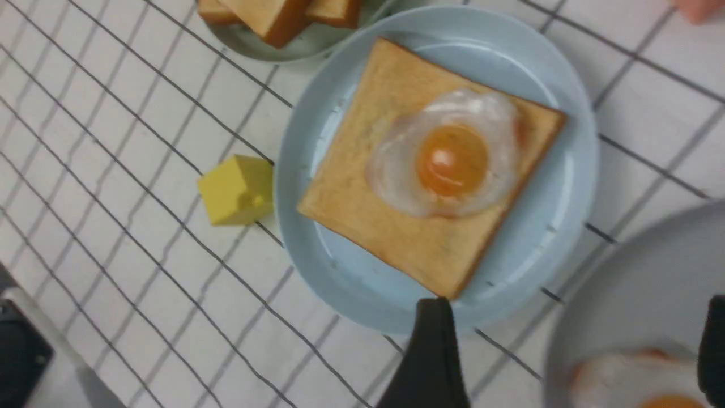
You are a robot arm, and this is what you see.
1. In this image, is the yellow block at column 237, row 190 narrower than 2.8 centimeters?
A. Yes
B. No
B
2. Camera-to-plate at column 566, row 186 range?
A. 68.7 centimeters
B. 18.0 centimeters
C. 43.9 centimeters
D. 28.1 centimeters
D
